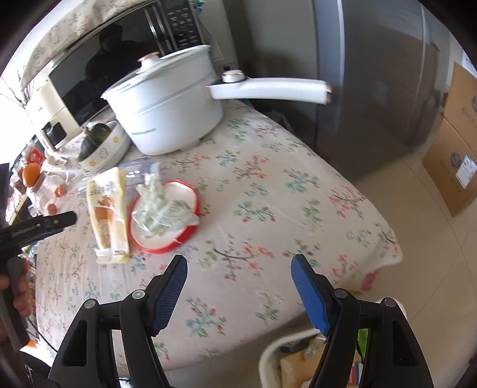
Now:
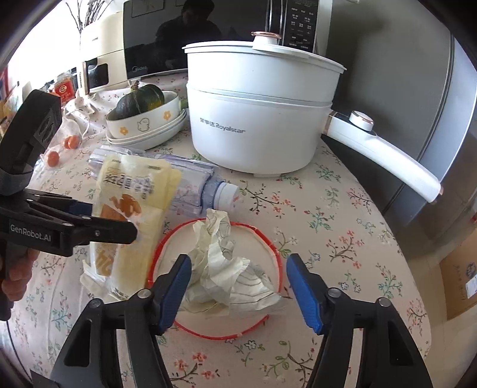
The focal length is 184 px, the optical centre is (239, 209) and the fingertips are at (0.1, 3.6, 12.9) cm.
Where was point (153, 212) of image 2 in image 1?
[119, 196]
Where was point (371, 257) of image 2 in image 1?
[277, 167]
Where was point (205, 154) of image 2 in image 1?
[146, 152]
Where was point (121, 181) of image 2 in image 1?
[99, 190]
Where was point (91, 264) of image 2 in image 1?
[99, 247]
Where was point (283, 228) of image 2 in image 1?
[201, 174]
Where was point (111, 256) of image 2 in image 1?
[107, 234]
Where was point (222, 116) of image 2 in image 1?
[141, 126]
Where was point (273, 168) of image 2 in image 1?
[188, 139]
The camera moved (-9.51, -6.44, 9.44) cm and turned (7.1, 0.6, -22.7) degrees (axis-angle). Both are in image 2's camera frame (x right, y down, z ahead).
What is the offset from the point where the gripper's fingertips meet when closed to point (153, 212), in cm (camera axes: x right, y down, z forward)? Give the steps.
Same point in image 1: (119, 196)
Lens distortion: too large to triangulate
Estimated depth ≈ 14.7 cm
Right of the camera ≈ -7.5 cm
Down from the camera ≈ 0.2 cm
From the fingertips = (right, down, depth) − fingertips = (-7.5, 0.2, 14.7) − (0.1, 3.6, 12.9) = (-7.6, -3.4, 1.8) cm
Between the fingers? no
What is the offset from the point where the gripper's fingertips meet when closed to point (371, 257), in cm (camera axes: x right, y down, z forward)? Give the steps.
Same point in image 1: (277, 167)
Lens distortion: too large to triangulate
Estimated depth ≈ 17.9 cm
Right of the camera ≈ 16.3 cm
Down from the camera ≈ 5.9 cm
From the fingertips = (right, down, depth) − fingertips = (16.3, 5.9, 17.9) − (0.1, 3.6, 12.9) = (16.2, 2.3, 5.0) cm
Between the fingers? no
